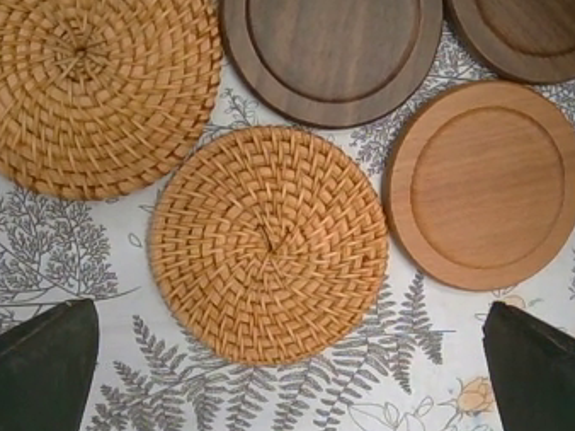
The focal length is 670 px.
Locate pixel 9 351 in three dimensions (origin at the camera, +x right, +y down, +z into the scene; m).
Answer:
(-0.046, 0.022, 0.109)

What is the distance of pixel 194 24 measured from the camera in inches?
10.14

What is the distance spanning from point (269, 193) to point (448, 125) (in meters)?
0.079

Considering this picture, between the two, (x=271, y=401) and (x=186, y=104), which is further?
(x=271, y=401)

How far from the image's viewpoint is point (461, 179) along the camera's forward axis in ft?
0.924

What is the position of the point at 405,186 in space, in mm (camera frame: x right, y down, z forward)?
(49, -12, 277)

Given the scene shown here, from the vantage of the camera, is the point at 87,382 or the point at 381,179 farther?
the point at 381,179

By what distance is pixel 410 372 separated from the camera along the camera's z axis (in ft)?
0.973

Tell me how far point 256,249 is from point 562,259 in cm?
14.0

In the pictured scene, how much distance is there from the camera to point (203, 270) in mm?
272

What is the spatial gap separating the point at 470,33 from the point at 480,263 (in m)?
0.096

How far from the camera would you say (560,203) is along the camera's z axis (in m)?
0.289

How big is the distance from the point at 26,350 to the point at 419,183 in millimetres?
198

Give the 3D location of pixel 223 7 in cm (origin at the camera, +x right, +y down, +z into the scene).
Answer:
(-2.4, -7.9, 25.8)

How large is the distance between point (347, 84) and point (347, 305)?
9.2 cm

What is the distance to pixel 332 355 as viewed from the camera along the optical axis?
0.952 feet

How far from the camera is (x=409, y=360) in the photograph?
29.6 centimetres

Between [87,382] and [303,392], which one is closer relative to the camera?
[87,382]

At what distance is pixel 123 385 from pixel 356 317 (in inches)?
4.03

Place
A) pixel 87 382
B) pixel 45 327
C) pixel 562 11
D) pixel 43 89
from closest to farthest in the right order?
pixel 45 327 → pixel 87 382 → pixel 43 89 → pixel 562 11

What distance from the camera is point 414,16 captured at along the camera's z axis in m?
0.269

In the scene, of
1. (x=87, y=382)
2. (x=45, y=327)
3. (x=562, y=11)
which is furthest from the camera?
(x=562, y=11)

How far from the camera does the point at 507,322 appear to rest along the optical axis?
136mm
